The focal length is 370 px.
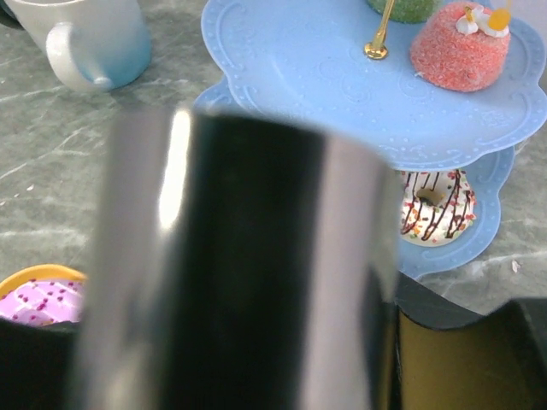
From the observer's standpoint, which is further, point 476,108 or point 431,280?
point 431,280

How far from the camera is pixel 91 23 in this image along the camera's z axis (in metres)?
0.287

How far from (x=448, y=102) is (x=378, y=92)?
42 mm

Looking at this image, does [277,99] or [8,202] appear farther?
[8,202]

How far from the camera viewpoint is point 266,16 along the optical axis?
22.9 centimetres

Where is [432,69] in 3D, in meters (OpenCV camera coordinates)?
(0.093, -0.080, 0.208)

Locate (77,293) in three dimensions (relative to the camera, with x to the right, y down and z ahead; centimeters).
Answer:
(-11.8, 5.4, 23.8)

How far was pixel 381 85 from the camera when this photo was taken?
8.29 inches

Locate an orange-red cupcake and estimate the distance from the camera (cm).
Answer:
(459, 53), 19.7 cm

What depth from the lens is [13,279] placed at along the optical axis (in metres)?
0.264

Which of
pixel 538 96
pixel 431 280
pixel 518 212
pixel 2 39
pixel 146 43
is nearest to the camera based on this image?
pixel 538 96

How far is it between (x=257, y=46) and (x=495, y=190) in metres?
0.208

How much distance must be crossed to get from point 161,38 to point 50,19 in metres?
0.119

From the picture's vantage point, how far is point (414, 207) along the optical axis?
252 millimetres

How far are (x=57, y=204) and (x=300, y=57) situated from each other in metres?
0.216

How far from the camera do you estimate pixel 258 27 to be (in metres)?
0.225

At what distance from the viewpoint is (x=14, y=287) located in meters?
0.264

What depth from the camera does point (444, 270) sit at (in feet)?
0.828
